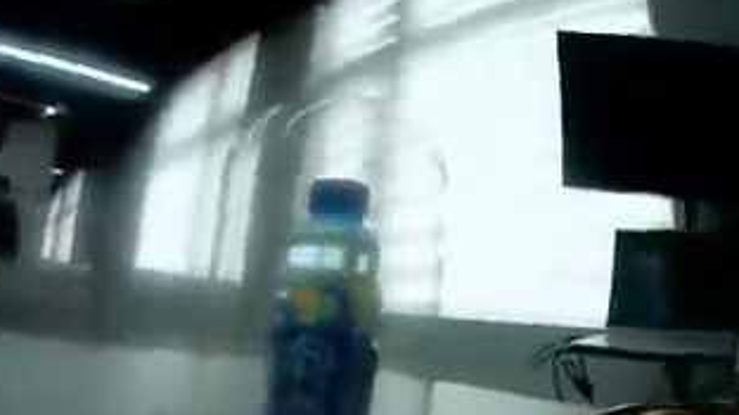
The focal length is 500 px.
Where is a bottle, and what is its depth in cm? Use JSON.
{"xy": [323, 347], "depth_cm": 29.7}
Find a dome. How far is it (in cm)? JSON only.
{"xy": [354, 219], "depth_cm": 31.9}
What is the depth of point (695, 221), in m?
0.89
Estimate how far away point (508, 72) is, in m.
1.64
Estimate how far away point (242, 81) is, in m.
3.29
